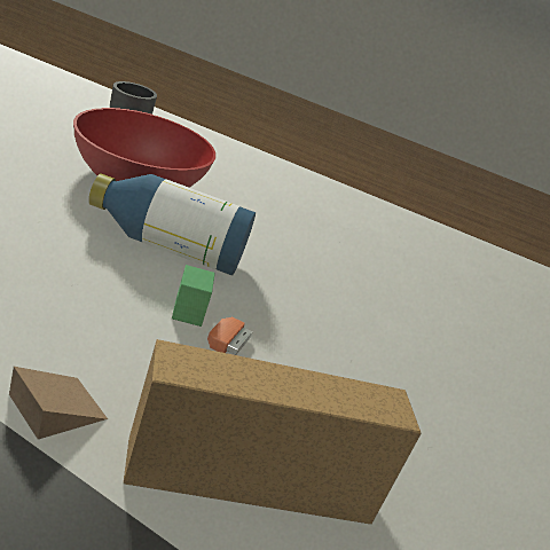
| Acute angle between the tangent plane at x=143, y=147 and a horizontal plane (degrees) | 49 |
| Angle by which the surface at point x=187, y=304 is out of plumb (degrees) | 0 |
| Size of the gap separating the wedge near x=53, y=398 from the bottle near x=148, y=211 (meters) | 0.183 |
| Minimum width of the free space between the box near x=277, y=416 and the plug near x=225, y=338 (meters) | 0.104 |
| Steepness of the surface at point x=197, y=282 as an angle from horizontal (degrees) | 1 |
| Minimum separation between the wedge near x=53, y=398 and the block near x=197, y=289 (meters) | 0.109 |
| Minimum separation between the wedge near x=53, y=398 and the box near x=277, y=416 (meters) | 0.020 |
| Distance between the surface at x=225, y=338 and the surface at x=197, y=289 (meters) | 0.043 |
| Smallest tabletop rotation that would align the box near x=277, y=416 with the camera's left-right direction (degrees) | 5 |
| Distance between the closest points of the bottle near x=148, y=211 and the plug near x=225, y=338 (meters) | 0.064 |
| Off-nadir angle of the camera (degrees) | 62 |
